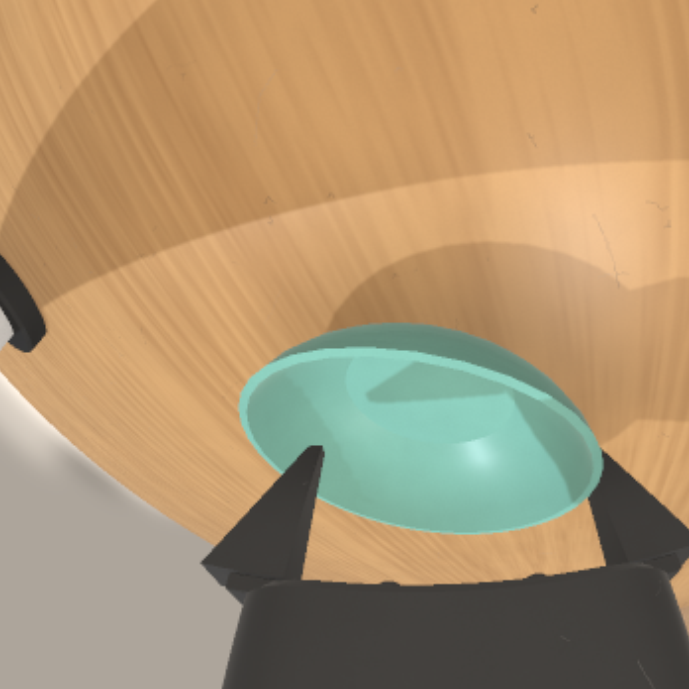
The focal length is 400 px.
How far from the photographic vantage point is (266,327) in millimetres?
155

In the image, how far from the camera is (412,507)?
174 millimetres

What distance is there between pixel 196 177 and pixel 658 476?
243mm

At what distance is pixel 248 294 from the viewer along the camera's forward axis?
14.4cm

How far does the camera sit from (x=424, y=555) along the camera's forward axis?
0.335 metres

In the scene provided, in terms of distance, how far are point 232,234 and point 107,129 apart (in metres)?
0.062

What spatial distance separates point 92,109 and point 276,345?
11.6 centimetres

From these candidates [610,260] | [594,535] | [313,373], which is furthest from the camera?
[594,535]

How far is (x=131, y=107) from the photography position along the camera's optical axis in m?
0.101

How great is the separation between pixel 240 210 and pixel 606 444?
17.2 cm

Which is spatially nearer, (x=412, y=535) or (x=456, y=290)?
(x=456, y=290)

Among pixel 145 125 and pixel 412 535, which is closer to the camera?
pixel 145 125

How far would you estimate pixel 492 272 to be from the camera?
0.105 meters

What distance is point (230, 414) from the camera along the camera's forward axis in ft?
0.732

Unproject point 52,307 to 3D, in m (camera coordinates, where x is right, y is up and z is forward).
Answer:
(-0.195, 0.020, 0.218)

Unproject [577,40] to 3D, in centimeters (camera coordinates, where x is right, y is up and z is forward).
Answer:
(4.5, 6.3, 5.5)

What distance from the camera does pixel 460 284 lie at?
112 mm
